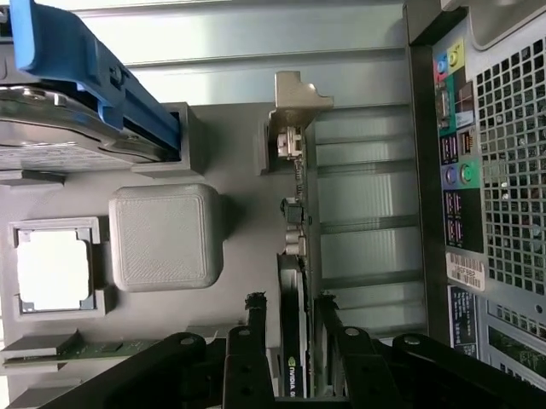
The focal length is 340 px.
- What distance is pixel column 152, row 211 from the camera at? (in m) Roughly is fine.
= 0.09
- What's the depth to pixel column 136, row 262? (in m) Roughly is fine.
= 0.09
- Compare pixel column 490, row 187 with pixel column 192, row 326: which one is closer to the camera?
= pixel column 490, row 187
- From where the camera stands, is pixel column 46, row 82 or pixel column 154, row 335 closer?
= pixel column 46, row 82
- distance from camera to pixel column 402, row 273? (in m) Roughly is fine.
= 0.24
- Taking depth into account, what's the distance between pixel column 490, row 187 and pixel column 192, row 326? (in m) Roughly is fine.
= 0.20
